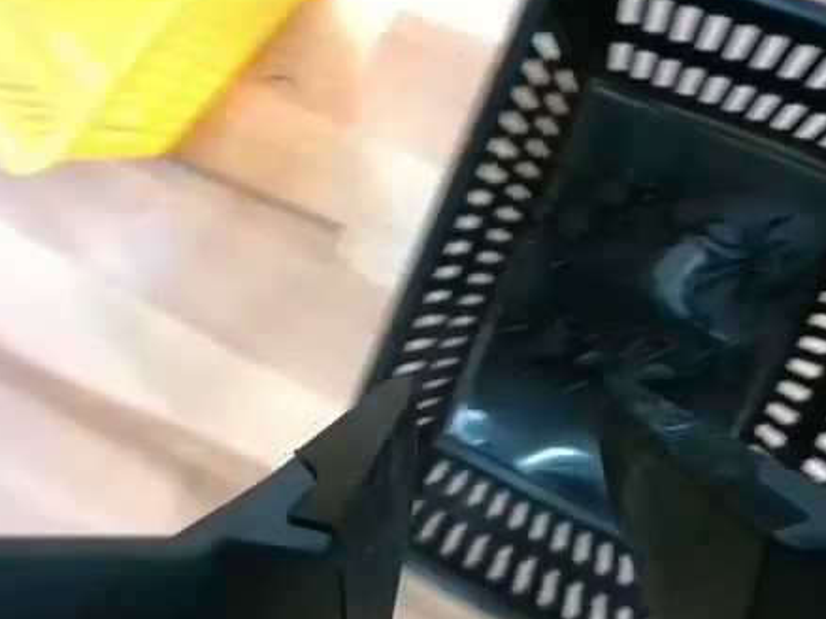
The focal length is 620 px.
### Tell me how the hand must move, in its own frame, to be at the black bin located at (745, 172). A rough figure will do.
7 centimeters to the right / 3 centimeters up / 9 centimeters forward.

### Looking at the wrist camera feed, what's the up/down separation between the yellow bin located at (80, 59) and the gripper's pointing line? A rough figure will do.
6 centimeters up.

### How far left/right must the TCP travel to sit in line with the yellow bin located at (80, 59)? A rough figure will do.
15 centimeters to the left.

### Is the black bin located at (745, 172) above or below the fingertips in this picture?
Above.

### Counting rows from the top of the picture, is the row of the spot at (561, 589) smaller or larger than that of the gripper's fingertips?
Larger.

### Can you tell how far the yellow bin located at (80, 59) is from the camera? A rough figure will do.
23 centimeters.

